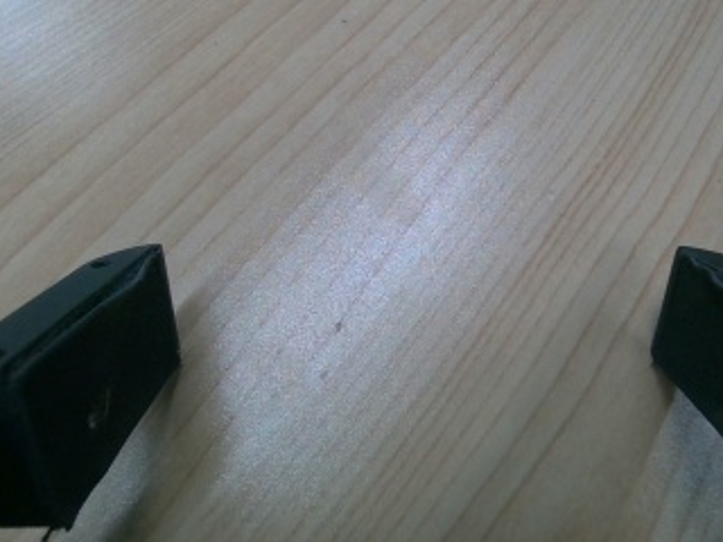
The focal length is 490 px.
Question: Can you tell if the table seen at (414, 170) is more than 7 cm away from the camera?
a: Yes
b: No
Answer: a

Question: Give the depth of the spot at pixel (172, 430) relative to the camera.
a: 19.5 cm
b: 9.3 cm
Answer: b

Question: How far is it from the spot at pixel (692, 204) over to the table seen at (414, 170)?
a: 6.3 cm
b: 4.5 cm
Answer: a

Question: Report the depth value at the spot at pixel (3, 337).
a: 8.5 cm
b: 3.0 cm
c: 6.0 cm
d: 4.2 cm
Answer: c

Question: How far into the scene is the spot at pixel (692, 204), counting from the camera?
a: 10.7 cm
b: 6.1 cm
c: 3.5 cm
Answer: a

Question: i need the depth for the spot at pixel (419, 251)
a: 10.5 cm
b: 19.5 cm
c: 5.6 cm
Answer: a

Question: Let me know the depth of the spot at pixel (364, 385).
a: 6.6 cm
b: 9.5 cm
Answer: b

